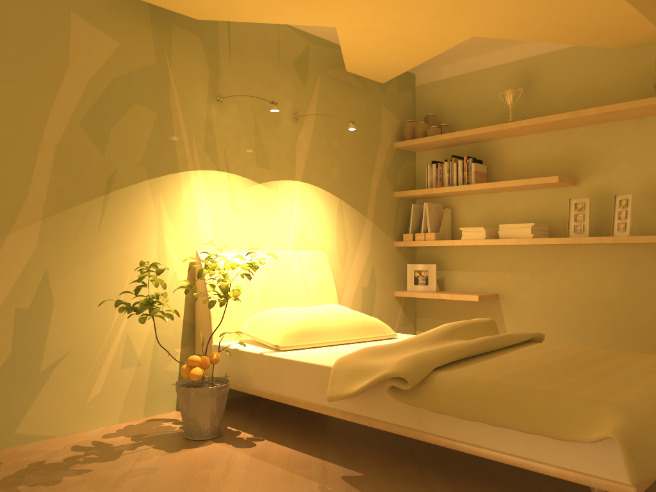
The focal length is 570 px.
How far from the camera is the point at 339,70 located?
415cm

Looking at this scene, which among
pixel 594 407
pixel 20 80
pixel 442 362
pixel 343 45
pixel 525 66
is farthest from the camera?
pixel 525 66

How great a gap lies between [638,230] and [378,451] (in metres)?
2.22

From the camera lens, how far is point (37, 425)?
2.63 m

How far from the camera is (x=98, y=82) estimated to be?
286 centimetres

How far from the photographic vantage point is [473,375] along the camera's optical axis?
2062 millimetres

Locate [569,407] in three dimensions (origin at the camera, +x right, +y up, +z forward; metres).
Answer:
(0.73, -0.49, 1.71)

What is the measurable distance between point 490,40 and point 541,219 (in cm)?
133

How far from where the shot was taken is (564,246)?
393 centimetres

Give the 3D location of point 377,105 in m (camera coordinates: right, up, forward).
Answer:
(0.38, 1.10, 4.45)

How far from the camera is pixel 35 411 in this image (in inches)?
104

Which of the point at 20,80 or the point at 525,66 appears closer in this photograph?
the point at 20,80

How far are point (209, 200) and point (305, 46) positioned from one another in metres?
1.36

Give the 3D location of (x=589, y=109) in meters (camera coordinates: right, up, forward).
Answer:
(1.62, 0.85, 3.53)

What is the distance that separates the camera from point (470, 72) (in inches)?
175

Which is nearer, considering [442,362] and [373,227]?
[442,362]

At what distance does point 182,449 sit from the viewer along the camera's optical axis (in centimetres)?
253

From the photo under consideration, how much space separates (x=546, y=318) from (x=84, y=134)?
3.18m

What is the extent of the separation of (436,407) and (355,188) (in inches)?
97.4

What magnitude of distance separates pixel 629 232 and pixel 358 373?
2126 mm

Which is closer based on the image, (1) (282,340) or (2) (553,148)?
(1) (282,340)

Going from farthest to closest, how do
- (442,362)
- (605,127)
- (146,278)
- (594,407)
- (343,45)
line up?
(605,127)
(343,45)
(146,278)
(442,362)
(594,407)

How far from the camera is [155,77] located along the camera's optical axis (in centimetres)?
309
